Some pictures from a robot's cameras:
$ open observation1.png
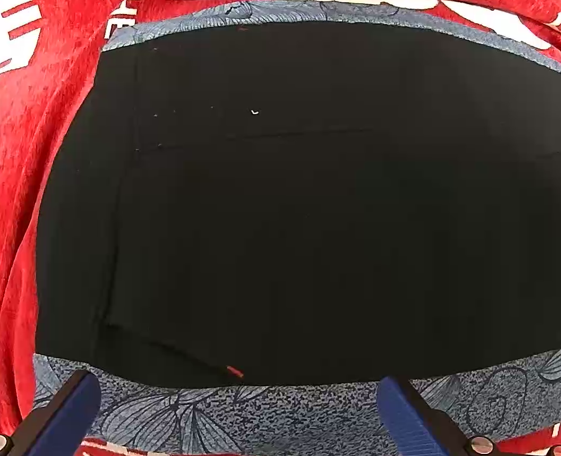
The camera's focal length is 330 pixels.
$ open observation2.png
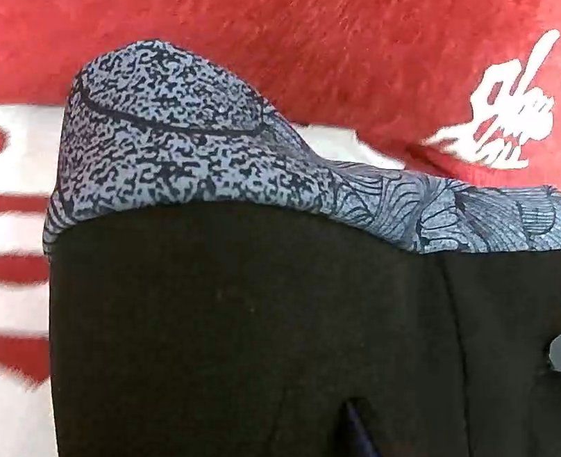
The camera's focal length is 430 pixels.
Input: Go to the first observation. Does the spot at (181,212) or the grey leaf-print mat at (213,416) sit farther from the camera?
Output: The spot at (181,212).
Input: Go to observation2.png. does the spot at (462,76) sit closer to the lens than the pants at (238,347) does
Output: No.
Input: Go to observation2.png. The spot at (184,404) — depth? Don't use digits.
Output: Eighty-one millimetres.
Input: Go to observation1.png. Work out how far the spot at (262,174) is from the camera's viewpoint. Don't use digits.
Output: One hundred eighty-four millimetres.
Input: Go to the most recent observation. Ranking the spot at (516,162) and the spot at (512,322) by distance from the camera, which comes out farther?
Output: The spot at (516,162).
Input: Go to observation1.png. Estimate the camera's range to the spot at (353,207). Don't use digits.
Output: One hundred seventy-seven millimetres.
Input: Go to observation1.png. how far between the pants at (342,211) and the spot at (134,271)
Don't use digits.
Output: One hundred sixteen millimetres.
